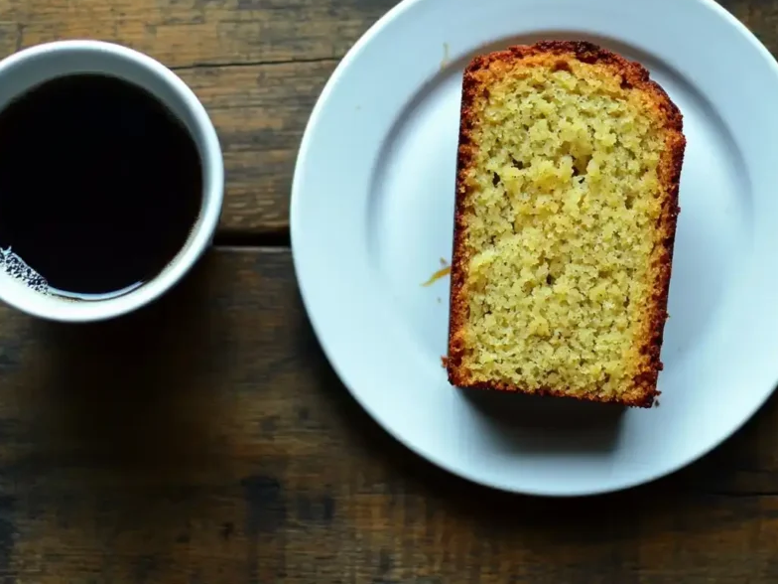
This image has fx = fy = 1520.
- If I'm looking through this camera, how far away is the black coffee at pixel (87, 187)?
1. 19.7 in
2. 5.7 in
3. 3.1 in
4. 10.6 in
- 1.
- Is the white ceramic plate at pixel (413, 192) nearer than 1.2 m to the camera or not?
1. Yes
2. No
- 1.
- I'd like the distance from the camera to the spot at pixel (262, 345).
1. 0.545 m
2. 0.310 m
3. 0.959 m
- 1.
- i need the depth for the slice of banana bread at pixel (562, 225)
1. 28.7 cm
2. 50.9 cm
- 2.
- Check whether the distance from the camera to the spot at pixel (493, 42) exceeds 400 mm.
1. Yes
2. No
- 1.
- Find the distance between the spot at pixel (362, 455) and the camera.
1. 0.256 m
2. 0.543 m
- 2.
